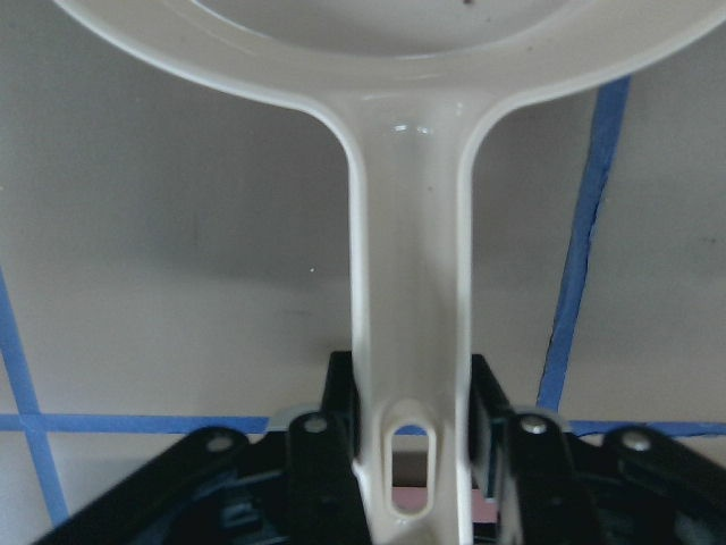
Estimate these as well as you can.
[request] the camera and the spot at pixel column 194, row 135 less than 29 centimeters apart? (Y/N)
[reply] Y
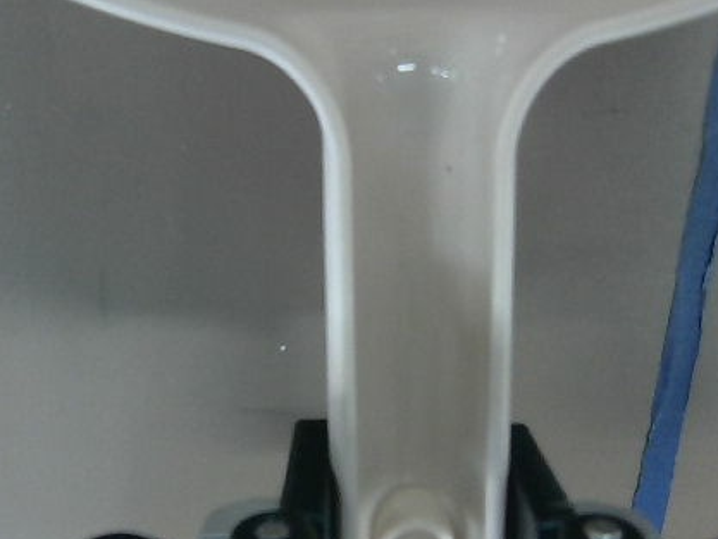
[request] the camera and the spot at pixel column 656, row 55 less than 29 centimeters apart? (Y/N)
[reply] Y
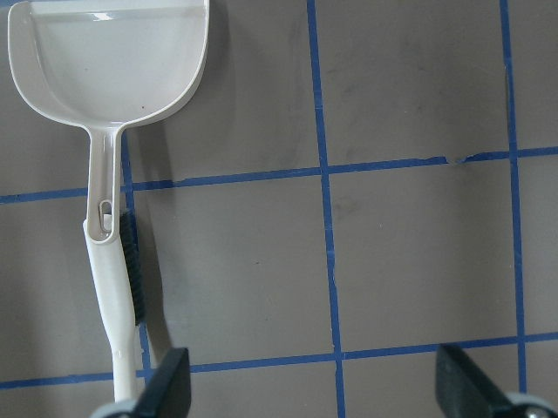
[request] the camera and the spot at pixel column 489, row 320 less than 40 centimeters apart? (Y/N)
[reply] N
